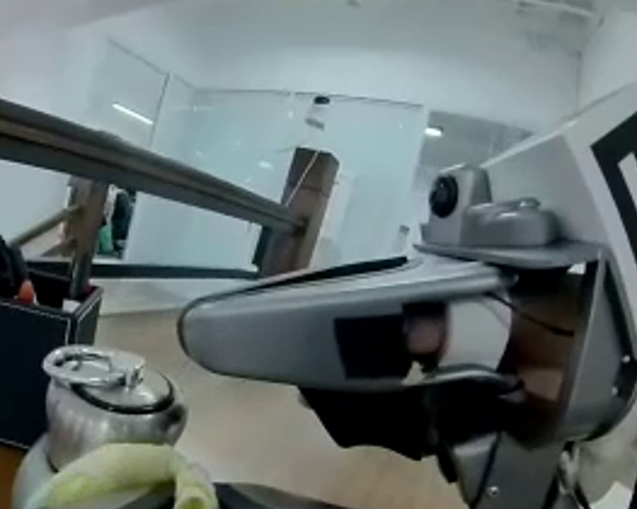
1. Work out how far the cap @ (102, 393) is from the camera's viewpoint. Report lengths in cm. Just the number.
9.8
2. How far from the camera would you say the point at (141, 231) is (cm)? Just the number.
386.8
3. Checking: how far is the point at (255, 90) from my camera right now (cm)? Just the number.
376.0
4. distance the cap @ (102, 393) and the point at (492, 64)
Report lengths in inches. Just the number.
150.6
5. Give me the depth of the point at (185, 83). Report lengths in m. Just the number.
3.859
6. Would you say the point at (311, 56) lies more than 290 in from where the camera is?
No
